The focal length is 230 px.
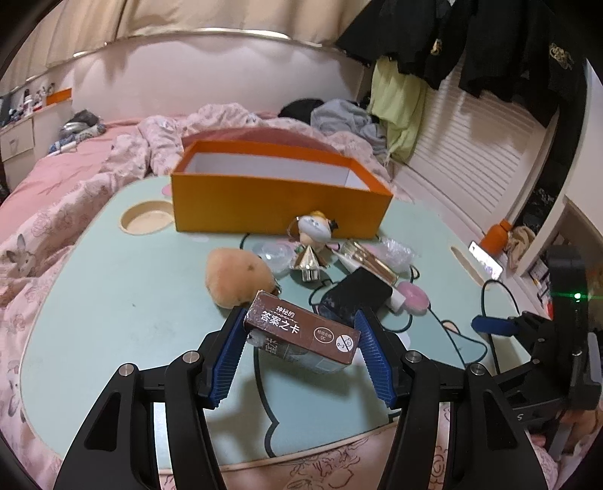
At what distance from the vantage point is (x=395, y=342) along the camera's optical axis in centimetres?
8.2

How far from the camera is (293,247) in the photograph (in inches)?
9.58

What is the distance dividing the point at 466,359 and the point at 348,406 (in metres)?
0.14

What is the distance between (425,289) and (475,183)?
69.6 centimetres

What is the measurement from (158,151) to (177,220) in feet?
1.64

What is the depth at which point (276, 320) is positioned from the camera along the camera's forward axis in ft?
0.34

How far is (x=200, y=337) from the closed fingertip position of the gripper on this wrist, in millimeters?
76

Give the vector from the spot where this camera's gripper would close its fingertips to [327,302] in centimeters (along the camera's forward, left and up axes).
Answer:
(3.3, -2.0, -0.1)

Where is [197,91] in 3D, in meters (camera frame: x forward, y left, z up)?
(0.979, 0.576, 0.910)

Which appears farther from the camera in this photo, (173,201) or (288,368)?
(173,201)

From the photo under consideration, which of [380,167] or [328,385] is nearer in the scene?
[328,385]

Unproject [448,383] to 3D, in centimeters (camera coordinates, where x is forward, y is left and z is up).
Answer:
(6.0, -5.3, -4.6)

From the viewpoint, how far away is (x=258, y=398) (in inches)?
4.80

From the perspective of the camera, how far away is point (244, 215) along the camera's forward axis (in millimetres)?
230

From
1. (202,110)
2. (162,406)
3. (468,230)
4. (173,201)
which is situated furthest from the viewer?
(202,110)

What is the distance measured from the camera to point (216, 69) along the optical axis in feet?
3.02

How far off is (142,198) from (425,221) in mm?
475

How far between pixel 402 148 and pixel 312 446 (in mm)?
1083

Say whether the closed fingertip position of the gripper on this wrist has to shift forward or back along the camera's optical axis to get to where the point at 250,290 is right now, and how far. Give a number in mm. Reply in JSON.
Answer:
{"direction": "forward", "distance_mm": 29}

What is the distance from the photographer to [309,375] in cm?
14.1

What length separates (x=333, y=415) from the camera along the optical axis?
0.12 meters

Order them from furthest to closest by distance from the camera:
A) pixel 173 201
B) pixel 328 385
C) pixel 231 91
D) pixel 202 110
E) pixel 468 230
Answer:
pixel 231 91 > pixel 202 110 > pixel 468 230 > pixel 173 201 > pixel 328 385

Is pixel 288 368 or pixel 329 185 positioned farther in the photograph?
pixel 329 185

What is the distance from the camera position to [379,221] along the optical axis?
273 mm

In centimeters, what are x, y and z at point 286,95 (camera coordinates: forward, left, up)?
(114.2, 8.2, 93.2)

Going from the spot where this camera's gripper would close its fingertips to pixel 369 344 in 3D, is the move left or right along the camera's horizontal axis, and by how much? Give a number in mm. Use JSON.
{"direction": "right", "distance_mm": 30}

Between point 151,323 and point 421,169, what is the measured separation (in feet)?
3.51
